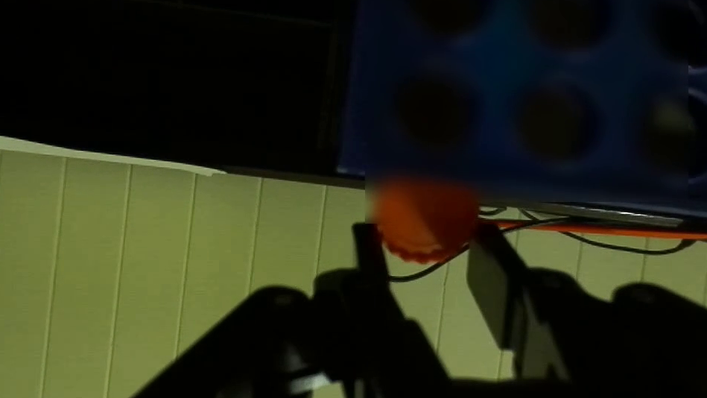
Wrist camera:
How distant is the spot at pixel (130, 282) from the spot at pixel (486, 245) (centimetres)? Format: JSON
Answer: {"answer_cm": 64.8}
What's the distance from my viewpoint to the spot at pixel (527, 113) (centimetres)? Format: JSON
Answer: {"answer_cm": 15.9}
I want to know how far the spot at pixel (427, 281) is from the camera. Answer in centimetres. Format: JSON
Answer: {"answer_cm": 69.4}
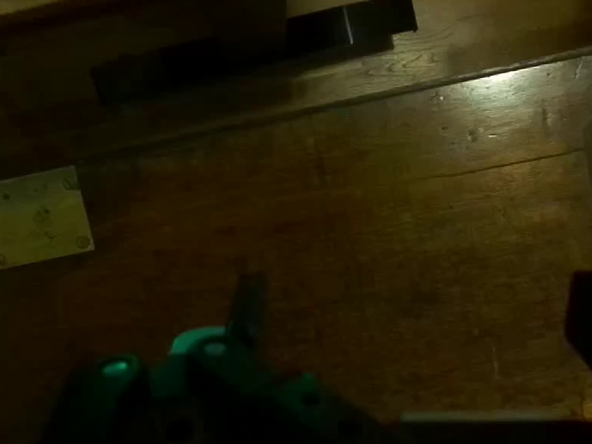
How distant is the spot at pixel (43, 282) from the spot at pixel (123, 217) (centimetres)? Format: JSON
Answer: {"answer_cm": 8.0}
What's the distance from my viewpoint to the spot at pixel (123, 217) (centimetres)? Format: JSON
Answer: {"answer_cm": 43.4}
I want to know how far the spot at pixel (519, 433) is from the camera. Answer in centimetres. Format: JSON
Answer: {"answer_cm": 9.2}
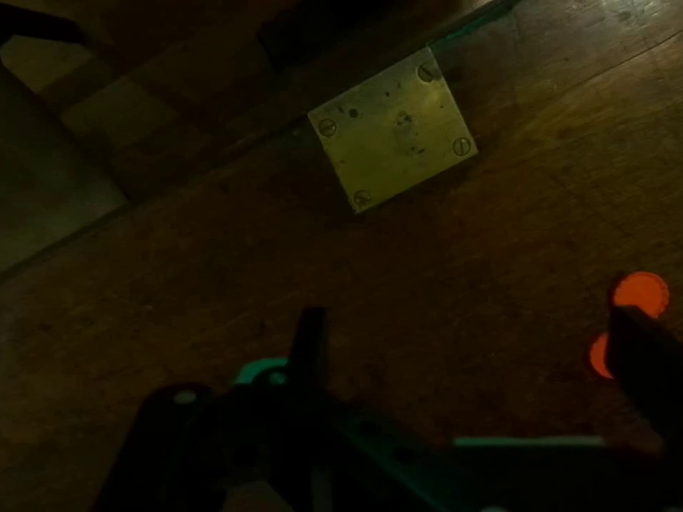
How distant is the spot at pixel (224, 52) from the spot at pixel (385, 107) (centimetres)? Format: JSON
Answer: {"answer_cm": 85.4}
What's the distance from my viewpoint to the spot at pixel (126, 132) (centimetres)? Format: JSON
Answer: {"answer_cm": 111.7}
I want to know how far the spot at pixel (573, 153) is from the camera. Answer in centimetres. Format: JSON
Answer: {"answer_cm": 29.5}
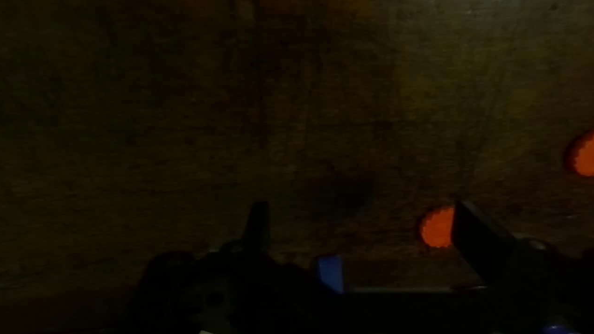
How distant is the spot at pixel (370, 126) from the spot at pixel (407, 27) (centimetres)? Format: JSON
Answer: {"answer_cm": 5.1}
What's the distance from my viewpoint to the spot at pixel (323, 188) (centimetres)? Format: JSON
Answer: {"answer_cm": 20.1}
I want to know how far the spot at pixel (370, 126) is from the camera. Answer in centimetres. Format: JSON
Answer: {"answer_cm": 18.3}
